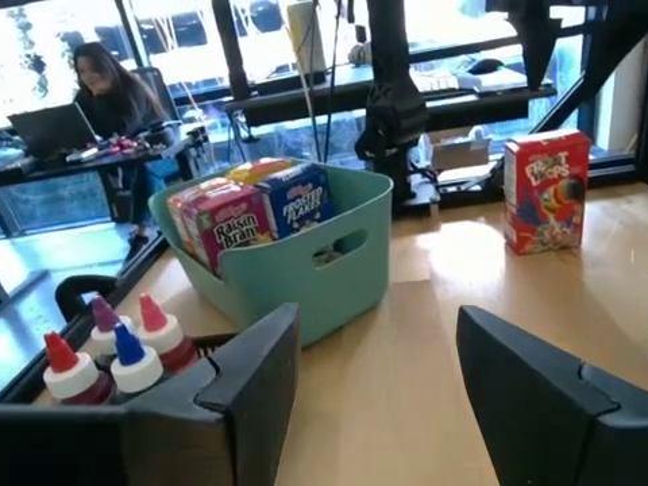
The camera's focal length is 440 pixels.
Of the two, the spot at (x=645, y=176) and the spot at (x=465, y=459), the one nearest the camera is the spot at (x=465, y=459).
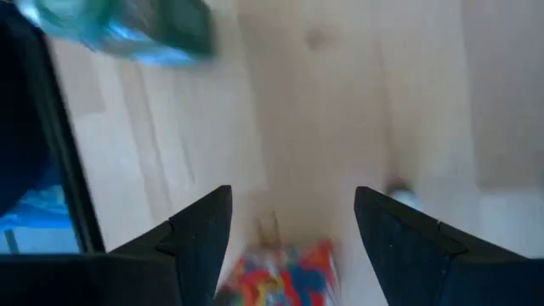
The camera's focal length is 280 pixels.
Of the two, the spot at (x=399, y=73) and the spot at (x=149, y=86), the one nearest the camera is the spot at (x=399, y=73).
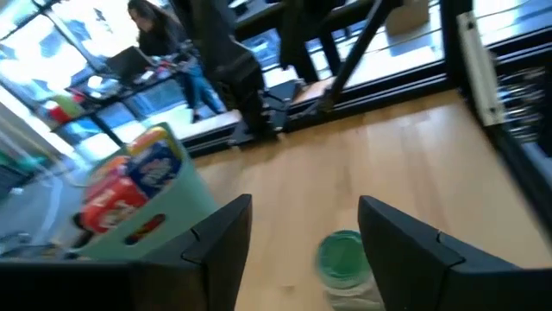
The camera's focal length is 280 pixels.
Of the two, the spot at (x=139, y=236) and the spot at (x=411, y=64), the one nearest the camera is the spot at (x=139, y=236).
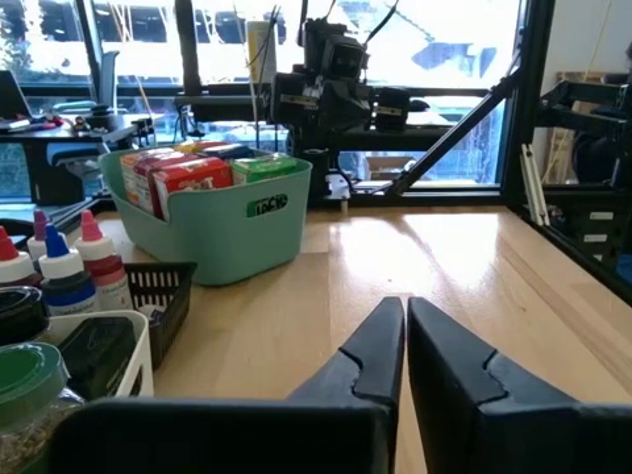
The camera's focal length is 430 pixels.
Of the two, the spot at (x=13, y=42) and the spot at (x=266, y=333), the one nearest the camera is the spot at (x=266, y=333).
